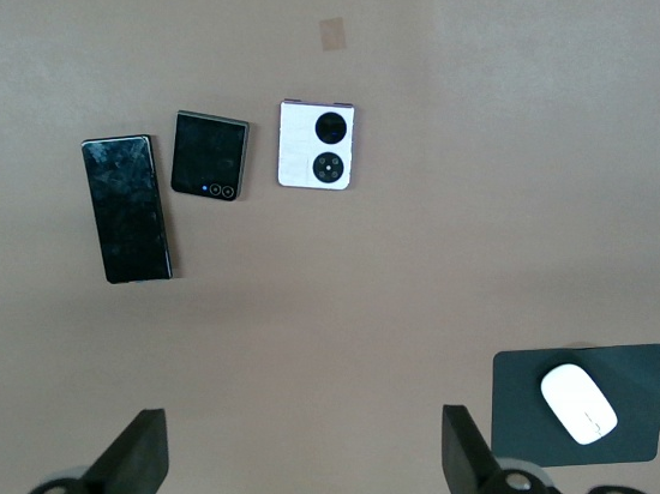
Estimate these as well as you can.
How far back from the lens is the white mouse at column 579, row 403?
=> It's 52.9 centimetres away.
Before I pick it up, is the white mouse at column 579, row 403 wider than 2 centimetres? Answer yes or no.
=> Yes.
